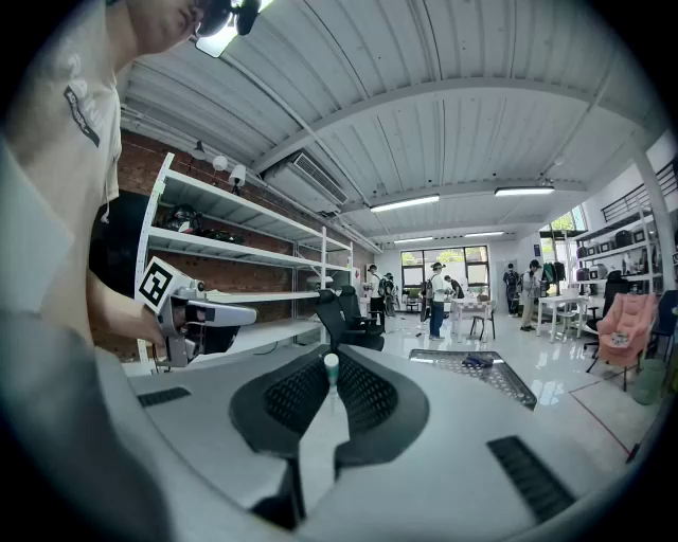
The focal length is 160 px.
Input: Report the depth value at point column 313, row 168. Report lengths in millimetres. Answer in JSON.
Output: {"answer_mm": 1941}
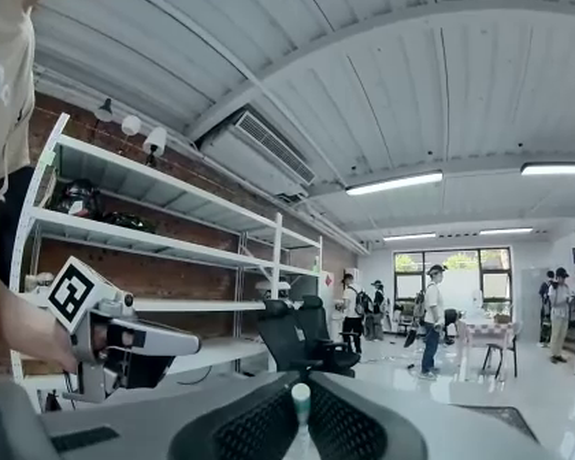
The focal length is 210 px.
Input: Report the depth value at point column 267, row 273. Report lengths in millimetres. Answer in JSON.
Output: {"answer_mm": 2229}
